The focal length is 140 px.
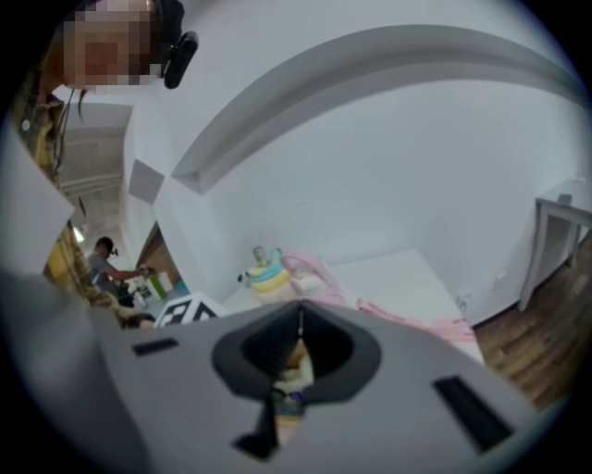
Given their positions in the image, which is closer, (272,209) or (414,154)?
(414,154)

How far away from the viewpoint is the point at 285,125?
1.540 ft

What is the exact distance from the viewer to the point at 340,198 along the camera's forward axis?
1.602 feet

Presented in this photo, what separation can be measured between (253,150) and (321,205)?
382 millimetres

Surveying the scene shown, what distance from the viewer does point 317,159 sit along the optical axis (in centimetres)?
47.4

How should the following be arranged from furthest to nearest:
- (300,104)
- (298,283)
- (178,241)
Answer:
(178,241), (300,104), (298,283)

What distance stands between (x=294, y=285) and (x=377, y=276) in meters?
0.280

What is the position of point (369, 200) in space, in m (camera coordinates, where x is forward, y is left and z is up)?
(0.454, -0.251, 0.116)

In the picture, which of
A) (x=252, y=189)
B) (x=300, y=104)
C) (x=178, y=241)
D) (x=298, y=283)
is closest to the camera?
(x=298, y=283)

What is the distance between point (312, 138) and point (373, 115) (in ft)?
0.764

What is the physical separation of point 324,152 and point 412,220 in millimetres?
400

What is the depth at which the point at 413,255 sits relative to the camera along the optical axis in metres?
0.386

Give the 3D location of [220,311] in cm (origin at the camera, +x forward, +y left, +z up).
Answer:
(13.5, 8.8, -8.9)

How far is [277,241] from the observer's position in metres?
0.640

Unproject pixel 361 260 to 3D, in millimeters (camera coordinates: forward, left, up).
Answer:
(501, -240, -104)

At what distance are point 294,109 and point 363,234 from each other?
1.809 feet

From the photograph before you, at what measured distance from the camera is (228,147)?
58.5cm

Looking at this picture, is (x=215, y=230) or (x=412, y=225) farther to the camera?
(x=215, y=230)

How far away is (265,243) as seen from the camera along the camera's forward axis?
2.200ft

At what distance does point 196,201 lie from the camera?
720mm

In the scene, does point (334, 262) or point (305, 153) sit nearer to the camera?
point (305, 153)

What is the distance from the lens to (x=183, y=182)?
66.1 cm

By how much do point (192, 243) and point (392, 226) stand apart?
0.937 meters
